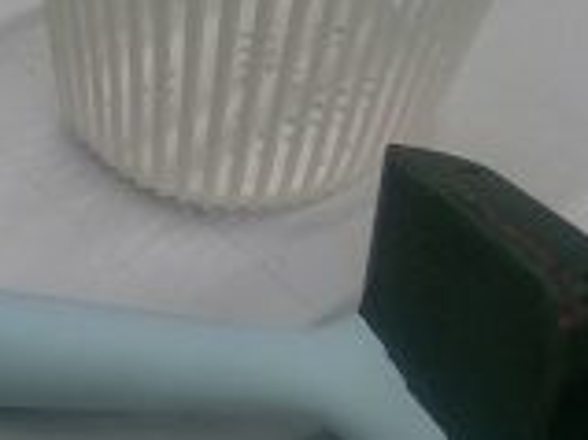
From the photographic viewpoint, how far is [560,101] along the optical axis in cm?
30.0

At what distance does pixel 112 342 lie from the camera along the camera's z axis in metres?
0.17

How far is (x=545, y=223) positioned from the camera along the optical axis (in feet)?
0.31

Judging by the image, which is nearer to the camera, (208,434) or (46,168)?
(208,434)

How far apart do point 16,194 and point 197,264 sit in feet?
0.20

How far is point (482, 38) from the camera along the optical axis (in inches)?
12.44

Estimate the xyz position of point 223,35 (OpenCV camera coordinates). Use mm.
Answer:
(-16, -41, 183)

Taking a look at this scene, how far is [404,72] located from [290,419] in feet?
0.31

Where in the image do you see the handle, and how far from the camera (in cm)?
[131, 356], 17.5 cm

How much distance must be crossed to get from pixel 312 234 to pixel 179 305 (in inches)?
1.86

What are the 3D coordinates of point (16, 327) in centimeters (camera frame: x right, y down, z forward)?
(-6.2, 2.4, 17.2)

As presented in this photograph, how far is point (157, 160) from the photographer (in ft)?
0.74

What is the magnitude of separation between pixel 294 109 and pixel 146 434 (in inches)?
3.49

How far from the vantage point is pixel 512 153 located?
279mm

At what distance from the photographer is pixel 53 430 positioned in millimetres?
188

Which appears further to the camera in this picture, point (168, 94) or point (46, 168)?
point (46, 168)

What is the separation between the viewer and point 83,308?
179 mm

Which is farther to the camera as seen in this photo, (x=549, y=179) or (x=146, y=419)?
(x=549, y=179)
